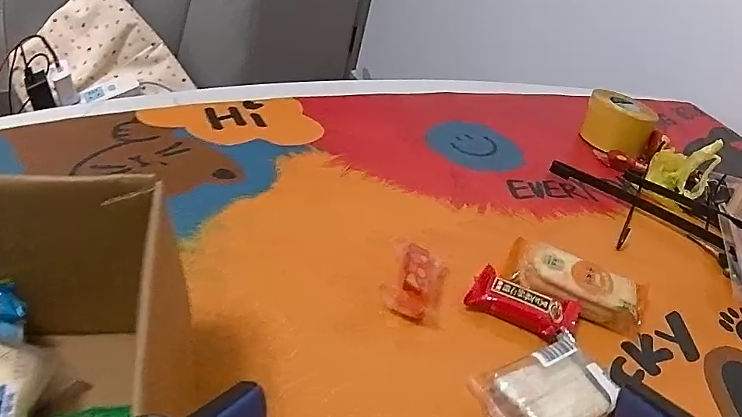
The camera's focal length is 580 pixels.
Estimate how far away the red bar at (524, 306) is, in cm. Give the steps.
Real size: about 7.2 cm
Endpoints: (471, 284), (574, 327)
Size in the image = sqrt((574 - 471)^2 + (327 - 284)^2) = 112 px
Distance from the camera = focal length * real size / size in the image = 580 * 7.2 / 112 = 37.3 cm
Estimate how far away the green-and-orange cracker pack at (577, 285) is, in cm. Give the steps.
Real size: about 9.9 cm
Endpoints: (509, 256), (638, 311)
Size in the image = sqrt((638 - 509)^2 + (311 - 256)^2) = 140 px
Distance from the camera = focal length * real size / size in the image = 580 * 9.9 / 140 = 41.0 cm
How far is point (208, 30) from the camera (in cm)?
90.7
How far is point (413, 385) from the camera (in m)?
0.315
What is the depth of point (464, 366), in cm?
33.5
